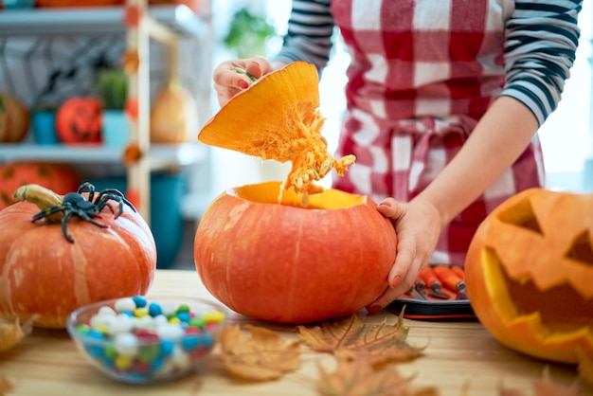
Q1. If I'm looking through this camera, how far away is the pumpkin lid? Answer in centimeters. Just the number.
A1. 116.3

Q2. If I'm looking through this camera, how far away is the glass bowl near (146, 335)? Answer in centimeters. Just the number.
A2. 95.9

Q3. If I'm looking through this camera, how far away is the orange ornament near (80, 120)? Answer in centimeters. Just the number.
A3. 286.4

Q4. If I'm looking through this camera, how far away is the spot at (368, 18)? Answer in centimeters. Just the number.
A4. 153.3

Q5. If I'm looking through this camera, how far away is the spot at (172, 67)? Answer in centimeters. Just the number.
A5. 310.9

